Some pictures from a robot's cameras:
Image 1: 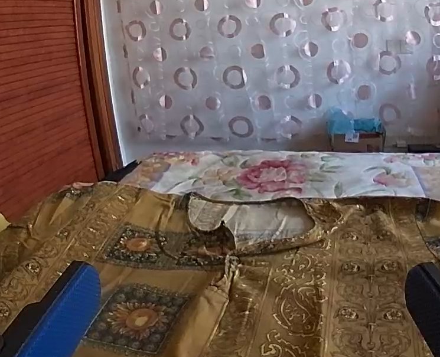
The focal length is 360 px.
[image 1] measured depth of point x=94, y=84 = 1.29 meters
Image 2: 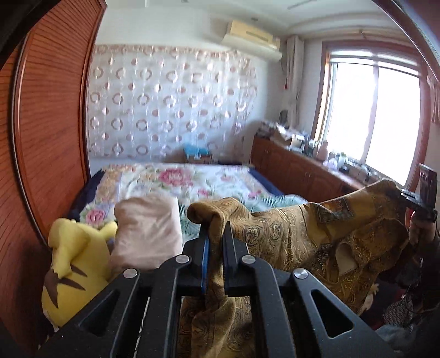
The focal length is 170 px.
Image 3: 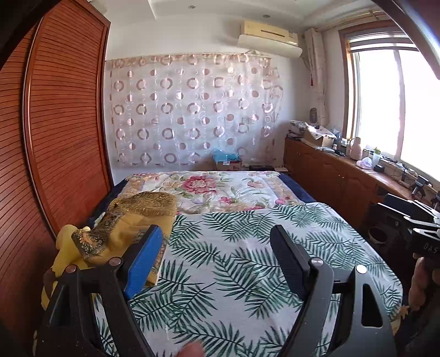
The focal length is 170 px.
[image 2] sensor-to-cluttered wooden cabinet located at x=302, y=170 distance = 1.49 meters
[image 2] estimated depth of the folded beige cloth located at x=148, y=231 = 0.33 meters
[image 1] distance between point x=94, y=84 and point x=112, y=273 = 1.10 meters
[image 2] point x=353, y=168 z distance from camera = 1.20 meters
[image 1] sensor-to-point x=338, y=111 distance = 1.89 meters
